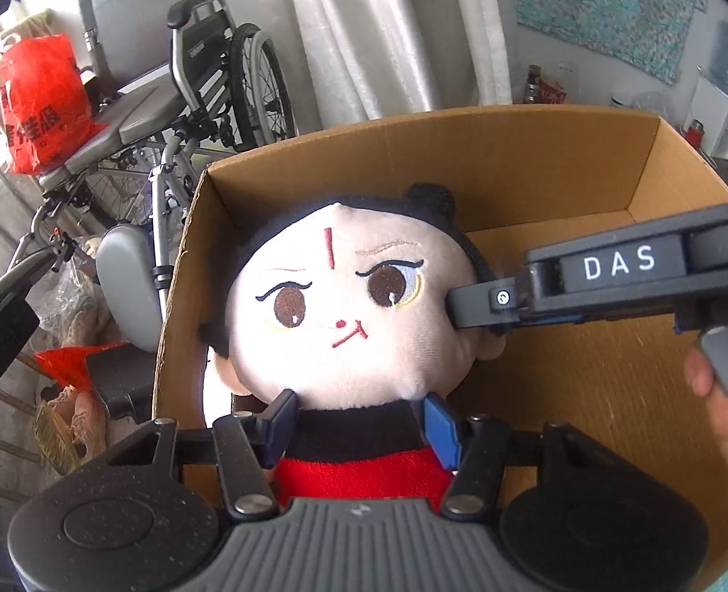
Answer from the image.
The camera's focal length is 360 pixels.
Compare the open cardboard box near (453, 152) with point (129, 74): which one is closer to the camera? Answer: The open cardboard box near (453, 152)
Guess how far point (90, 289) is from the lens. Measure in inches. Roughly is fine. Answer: Around 34 in
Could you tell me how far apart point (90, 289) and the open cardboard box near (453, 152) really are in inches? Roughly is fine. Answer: Around 43 in
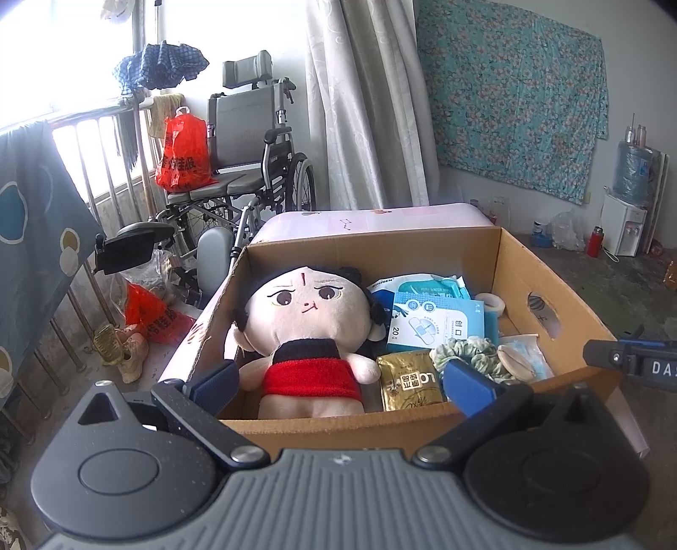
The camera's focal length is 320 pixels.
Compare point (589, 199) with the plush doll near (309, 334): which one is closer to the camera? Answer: The plush doll near (309, 334)
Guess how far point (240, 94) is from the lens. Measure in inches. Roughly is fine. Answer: Around 67 in
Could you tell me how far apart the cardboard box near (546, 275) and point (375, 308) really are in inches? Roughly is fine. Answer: Around 9 in
